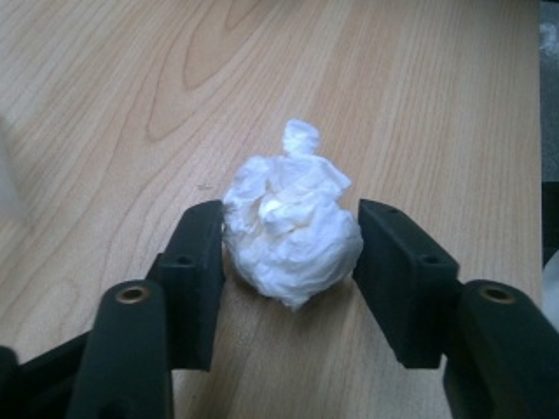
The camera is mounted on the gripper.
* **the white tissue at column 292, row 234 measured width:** 3.4 centimetres.
